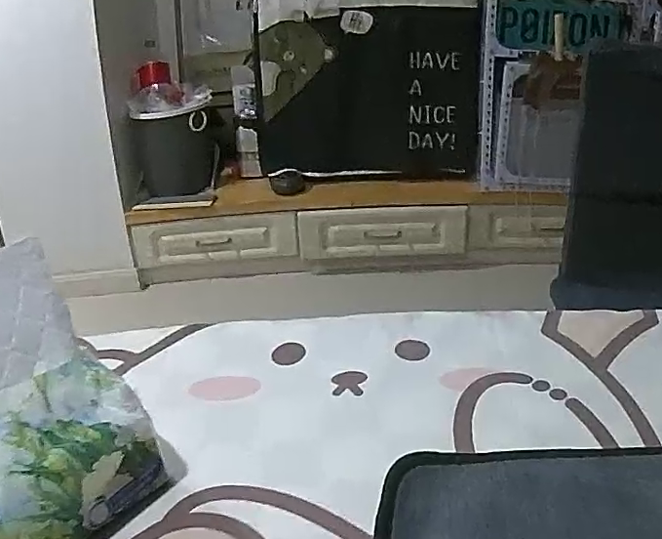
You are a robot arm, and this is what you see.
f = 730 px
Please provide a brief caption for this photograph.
Household room with a cartoon-animal mat

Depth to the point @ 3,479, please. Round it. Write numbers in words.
thirty-three centimetres

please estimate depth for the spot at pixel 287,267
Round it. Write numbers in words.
two hundred eighteen centimetres

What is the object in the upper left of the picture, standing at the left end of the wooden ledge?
It is a dark bin-like container with a white rim, with clear plastic and something red at its top.

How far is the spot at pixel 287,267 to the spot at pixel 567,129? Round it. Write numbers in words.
ninety centimetres

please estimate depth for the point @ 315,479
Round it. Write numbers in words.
forty-one centimetres

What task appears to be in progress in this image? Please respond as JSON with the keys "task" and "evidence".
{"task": "unclear", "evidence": "No object is visibly being grasped or moved in the photo."}

